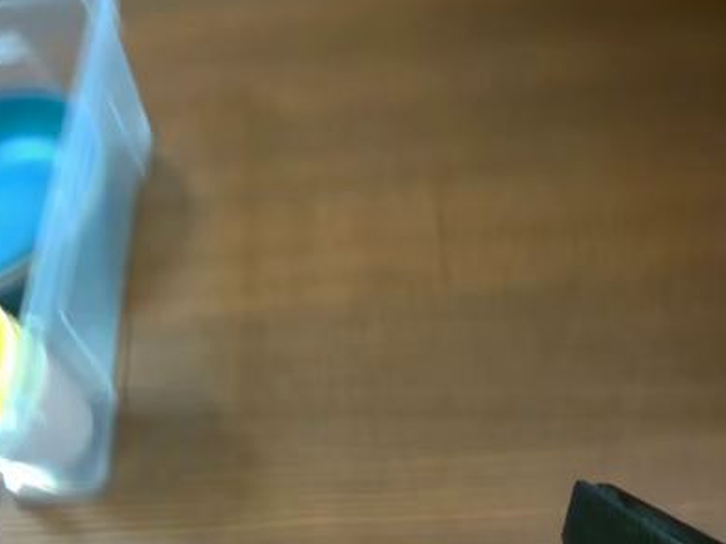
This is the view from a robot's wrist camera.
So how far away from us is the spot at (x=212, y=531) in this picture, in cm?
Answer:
35.0 cm
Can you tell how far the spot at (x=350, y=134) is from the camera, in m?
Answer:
0.523 m
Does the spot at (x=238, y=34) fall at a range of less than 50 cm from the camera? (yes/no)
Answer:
No
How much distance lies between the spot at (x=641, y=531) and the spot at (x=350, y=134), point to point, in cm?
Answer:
47.0 cm
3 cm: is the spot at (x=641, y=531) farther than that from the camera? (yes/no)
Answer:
Yes
